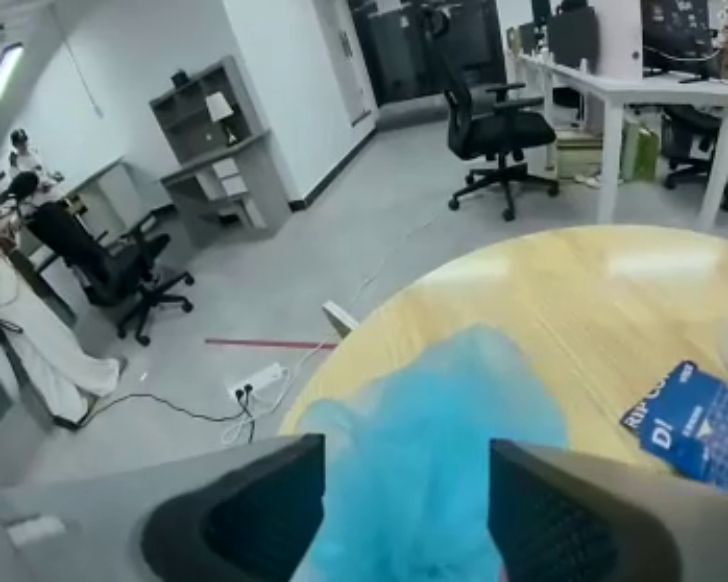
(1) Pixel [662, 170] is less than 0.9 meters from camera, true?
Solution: No
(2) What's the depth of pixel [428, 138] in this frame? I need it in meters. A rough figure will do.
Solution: Depth: 3.22 meters.
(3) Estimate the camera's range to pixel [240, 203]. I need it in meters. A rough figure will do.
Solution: It's roughly 2.30 meters from the lens.
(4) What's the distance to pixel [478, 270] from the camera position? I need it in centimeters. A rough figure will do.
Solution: Its depth is about 33 centimeters.
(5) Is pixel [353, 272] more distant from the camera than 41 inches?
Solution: Yes
